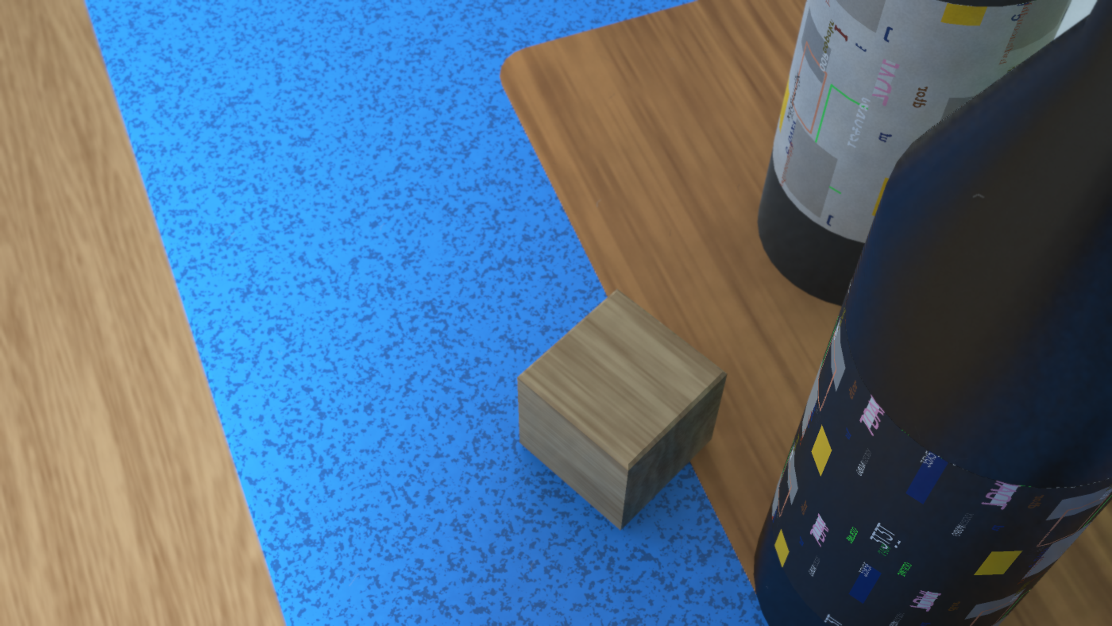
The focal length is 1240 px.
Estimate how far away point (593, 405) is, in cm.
38.8
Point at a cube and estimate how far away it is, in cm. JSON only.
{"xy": [619, 407], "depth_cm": 38.8}
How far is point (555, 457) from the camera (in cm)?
41.6
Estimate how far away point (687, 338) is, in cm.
45.8
